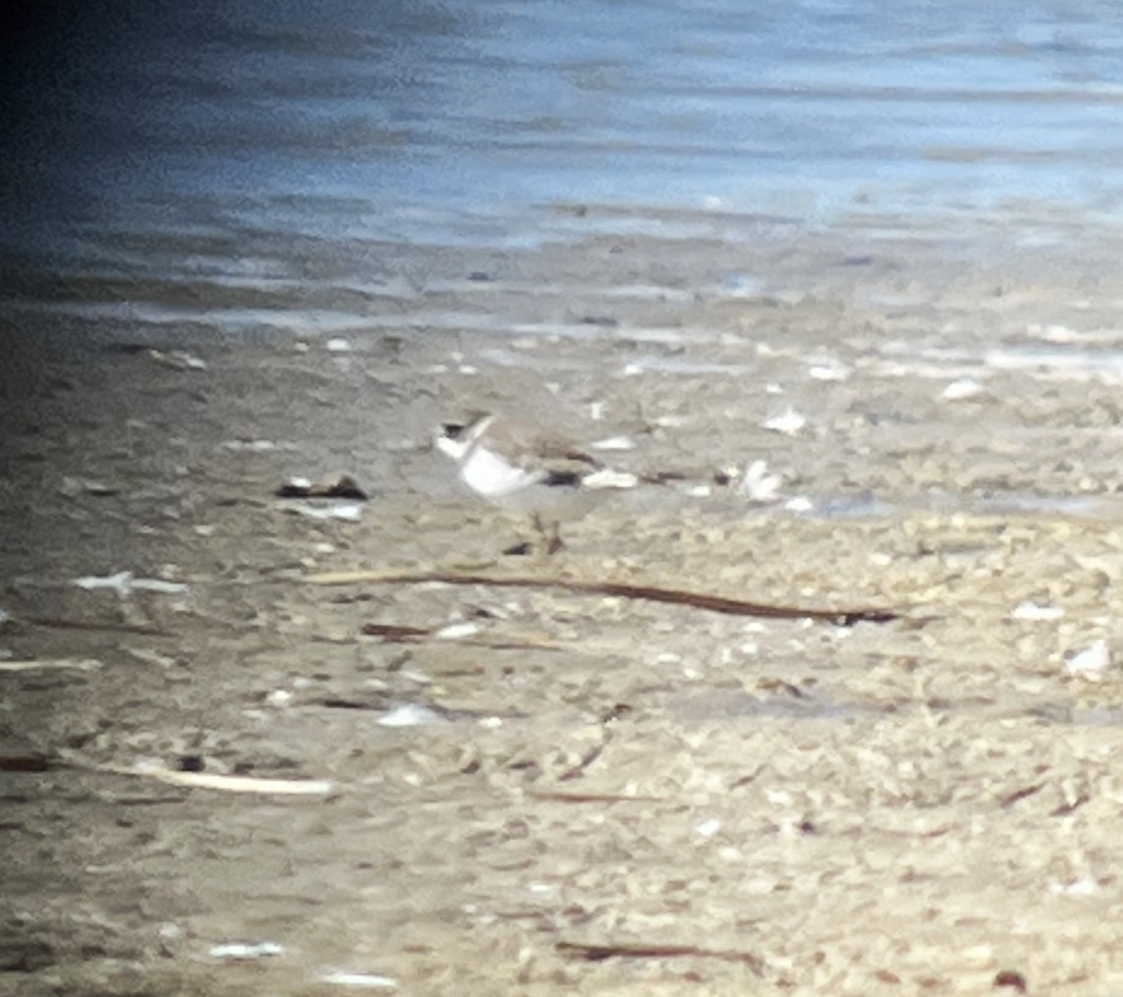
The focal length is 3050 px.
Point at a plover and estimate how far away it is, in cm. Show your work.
Location: (531, 471)
Opposite edges: (438, 436), (631, 487)
Size in pixels = √((631 - 438)² + (487 - 436)²) = 200 px
Physical size ≈ 16.8 cm
Depth = focal length · physical size / size in pixels = 3050 · 16.8 / 200 = 256.2 cm
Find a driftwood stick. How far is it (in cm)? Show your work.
Location: (622, 594)
Opposite edges: (312, 576), (896, 617)
Size in pixels = √((896 - 312)² + (617 - 576)²) = 585 px
Physical size ≈ 46.2 cm
Depth = focal length · physical size / size in pixels = 3050 · 46.2 / 585 = 240.9 cm
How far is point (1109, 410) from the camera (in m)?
2.678
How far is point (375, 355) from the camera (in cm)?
276.0
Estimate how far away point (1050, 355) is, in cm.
277.0
